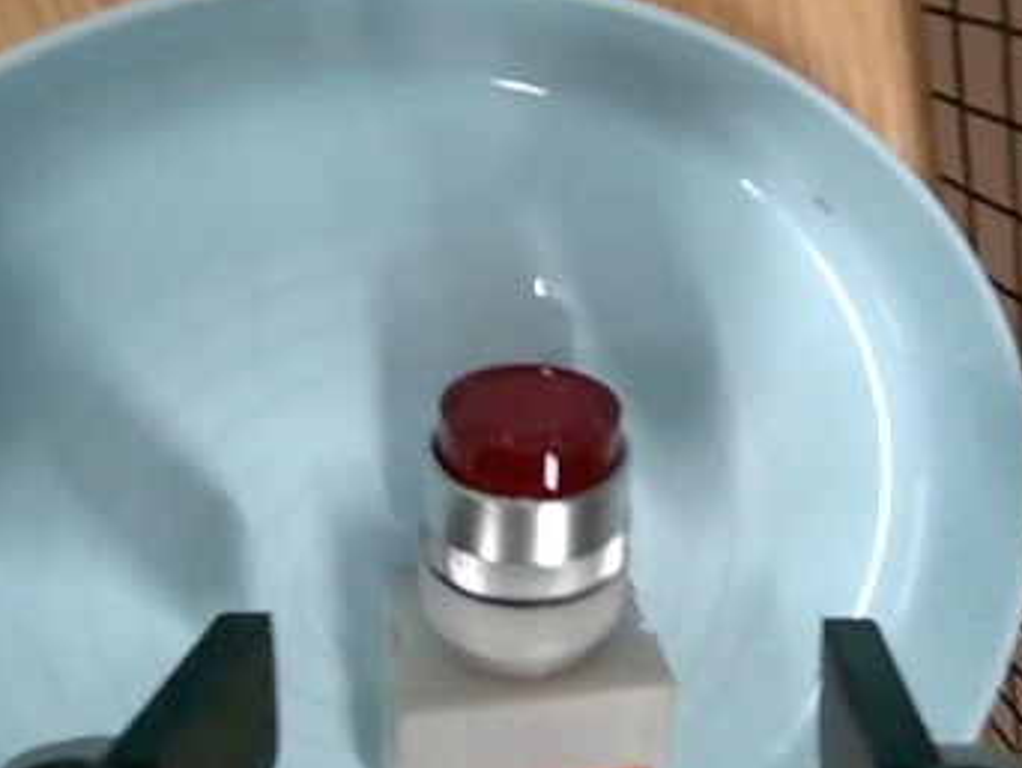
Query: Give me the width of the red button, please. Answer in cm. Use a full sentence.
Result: To grasp the red button, the gripper must open about 2.4 centimeters.
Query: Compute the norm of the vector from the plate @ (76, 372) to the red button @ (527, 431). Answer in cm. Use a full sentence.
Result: Between the plate @ (76, 372) and the red button @ (527, 431), the distance is 5.9 centimeters.
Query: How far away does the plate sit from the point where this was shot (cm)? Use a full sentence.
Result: The distance between the camera and the plate comes out to 14.9 centimeters.
